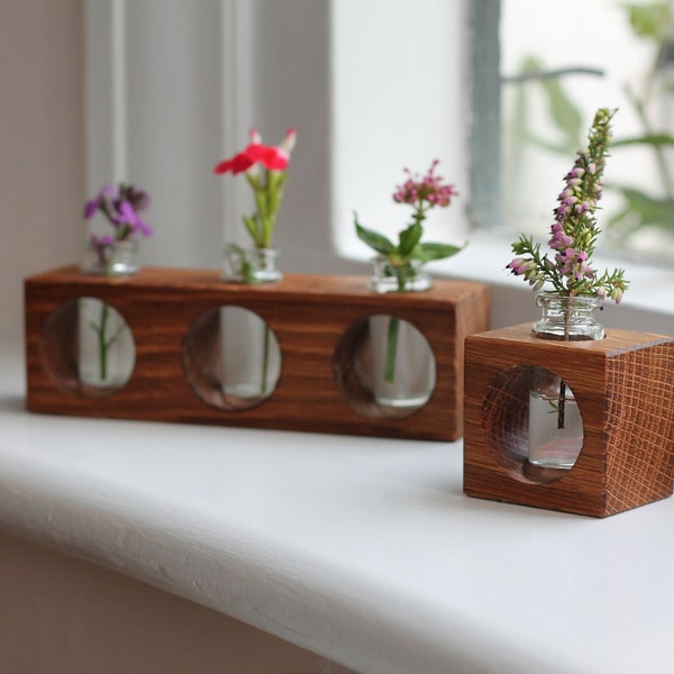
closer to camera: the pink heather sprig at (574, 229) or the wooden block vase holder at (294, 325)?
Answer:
The pink heather sprig.
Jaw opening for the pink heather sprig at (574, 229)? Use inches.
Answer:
1.5 in.
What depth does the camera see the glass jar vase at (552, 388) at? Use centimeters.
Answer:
69.9 cm.
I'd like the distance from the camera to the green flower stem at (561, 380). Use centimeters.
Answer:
69.5 cm.
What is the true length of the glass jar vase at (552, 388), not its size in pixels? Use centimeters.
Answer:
6.0 cm.
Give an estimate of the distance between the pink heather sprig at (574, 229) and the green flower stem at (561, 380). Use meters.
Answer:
0.054 m.
